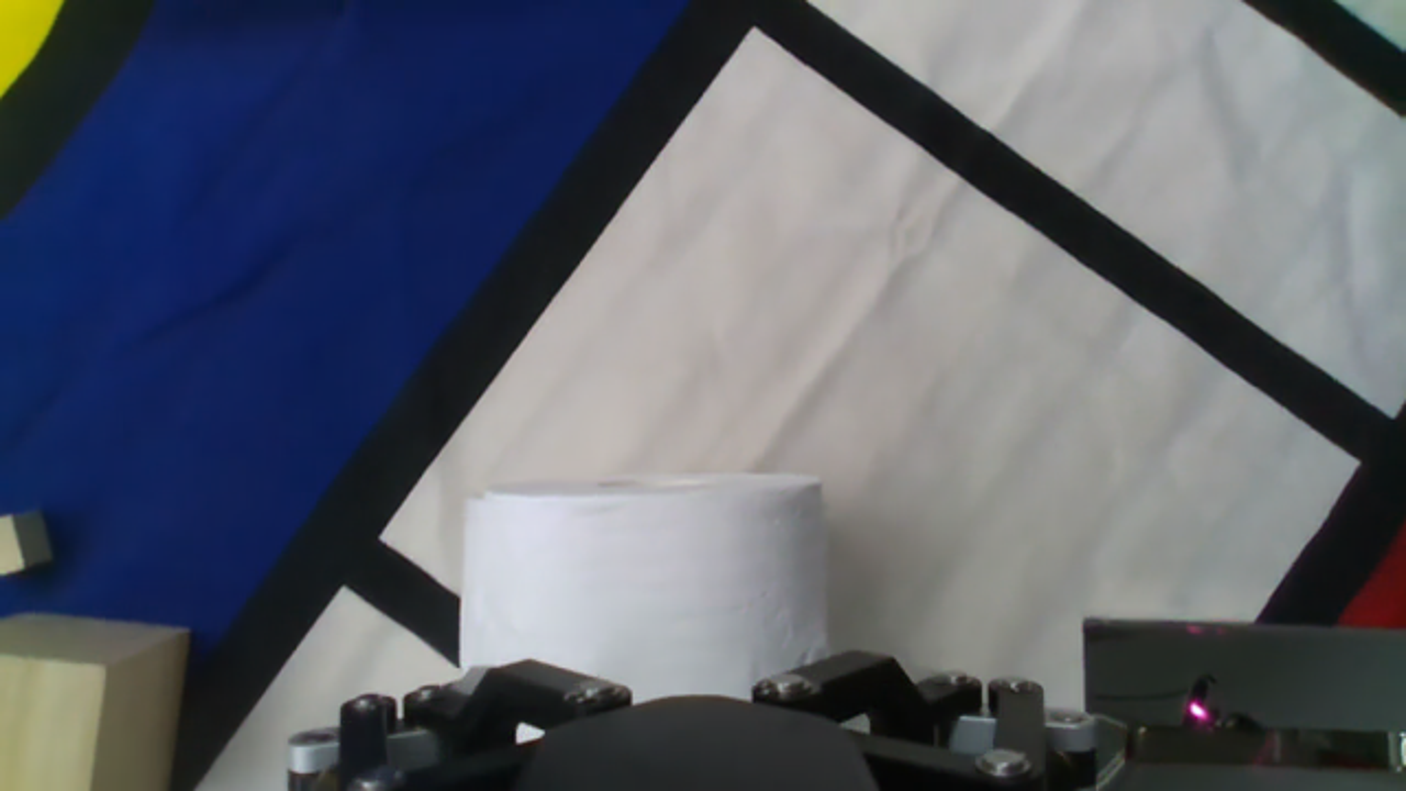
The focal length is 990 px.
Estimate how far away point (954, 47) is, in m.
0.39
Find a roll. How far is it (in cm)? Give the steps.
Location: (646, 578)
Edge pixels: (463, 592), (825, 584)
Size in the image = √((825 − 463)² + (592 − 584)²) = 362 px
Physical size ≈ 11.0 cm
Distance from the camera = focal length × physical size ÷ size in the image = 990 × 11.0 ÷ 362 = 30.1 cm
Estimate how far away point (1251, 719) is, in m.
0.38
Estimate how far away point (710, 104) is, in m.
0.39
